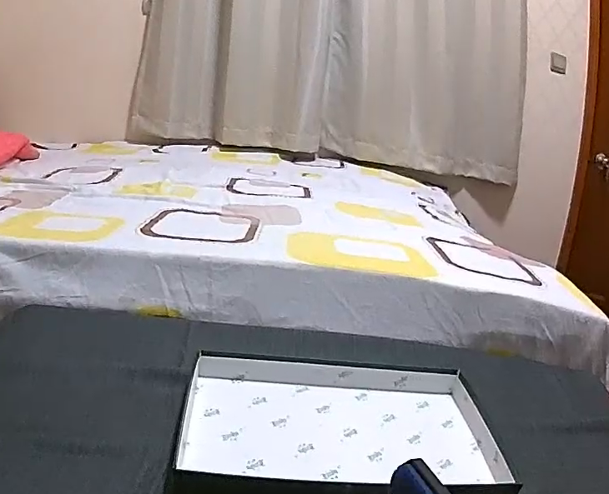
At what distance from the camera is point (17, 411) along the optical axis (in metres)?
0.455

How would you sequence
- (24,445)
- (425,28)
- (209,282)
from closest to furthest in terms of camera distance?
(24,445)
(209,282)
(425,28)

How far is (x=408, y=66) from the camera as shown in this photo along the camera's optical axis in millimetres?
2007

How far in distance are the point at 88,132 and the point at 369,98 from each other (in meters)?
1.227

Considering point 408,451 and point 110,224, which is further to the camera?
point 110,224

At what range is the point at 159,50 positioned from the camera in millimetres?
1985

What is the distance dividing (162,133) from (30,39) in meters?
0.795

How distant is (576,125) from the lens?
7.205 ft

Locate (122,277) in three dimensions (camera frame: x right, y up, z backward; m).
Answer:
(-0.290, -0.047, -0.787)

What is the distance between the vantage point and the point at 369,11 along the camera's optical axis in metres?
1.955

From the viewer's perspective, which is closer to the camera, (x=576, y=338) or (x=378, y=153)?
(x=576, y=338)

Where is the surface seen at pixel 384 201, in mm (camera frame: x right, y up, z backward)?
(234, 135, -1489)

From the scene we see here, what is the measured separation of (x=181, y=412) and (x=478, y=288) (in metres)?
0.532

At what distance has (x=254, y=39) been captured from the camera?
1968mm

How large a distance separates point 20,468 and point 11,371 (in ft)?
0.596

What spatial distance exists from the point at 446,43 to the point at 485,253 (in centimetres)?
128.7

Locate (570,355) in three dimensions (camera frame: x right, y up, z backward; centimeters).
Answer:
(49.2, -17.0, -83.2)

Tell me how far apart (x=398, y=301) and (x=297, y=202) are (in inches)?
21.37

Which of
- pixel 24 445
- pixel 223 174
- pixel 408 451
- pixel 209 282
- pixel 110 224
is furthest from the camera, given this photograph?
pixel 223 174

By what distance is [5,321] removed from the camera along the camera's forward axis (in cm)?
65.7

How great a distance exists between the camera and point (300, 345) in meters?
0.729

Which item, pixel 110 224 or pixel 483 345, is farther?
pixel 110 224

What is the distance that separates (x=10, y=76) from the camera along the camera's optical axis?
6.622 feet
